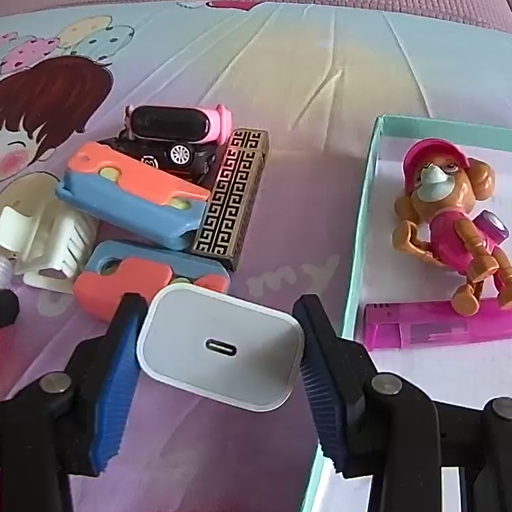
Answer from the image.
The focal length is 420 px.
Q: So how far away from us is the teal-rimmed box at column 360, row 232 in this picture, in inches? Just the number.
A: 6.3
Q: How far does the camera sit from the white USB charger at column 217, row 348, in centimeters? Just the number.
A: 10.5
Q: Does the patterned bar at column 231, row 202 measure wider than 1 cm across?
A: Yes.
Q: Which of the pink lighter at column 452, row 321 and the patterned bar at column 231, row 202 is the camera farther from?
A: patterned bar
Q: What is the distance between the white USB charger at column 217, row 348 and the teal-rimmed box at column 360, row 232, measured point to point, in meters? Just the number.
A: 0.084
